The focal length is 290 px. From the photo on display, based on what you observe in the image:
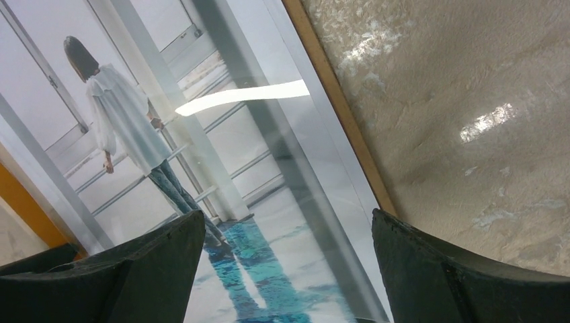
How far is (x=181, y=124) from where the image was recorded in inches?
7.51

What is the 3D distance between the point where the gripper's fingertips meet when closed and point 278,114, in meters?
0.057

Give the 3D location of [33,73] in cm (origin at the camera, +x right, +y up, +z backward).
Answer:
(-19.7, 7.1, -22.2)

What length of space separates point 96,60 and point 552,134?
10.25 inches

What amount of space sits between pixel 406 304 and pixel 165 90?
0.175m

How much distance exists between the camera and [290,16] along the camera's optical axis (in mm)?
141

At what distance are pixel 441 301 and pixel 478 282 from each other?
0.019 meters

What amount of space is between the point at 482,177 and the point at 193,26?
0.170m

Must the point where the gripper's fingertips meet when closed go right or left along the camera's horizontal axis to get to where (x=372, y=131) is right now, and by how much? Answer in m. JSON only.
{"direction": "right", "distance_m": 0.044}

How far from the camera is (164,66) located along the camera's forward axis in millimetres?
177

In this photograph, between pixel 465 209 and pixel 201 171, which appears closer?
pixel 465 209

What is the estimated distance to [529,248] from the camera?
148 mm

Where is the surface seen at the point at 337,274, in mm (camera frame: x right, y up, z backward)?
(31, -74, -196)

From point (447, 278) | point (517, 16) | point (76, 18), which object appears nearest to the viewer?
point (447, 278)

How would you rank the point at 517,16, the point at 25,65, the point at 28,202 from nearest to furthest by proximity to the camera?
the point at 517,16
the point at 25,65
the point at 28,202

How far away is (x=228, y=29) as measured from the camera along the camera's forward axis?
154 millimetres

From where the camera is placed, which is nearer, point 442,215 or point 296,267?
point 442,215

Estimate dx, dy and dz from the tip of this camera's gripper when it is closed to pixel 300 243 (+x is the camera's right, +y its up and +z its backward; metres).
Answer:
(0.008, -0.026, -0.048)

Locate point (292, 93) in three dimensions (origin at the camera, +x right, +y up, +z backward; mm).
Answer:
(1, 38, -156)

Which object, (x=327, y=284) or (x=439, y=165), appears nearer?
(x=439, y=165)

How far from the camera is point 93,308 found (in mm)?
64

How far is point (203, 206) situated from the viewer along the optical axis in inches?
8.46

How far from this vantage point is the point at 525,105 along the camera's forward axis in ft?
0.409

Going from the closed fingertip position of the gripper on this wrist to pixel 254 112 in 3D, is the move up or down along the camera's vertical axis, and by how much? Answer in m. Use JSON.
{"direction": "up", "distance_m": 0.056}

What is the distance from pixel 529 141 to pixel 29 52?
321 mm

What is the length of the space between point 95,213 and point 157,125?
13.8 centimetres

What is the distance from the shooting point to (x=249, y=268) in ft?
0.740
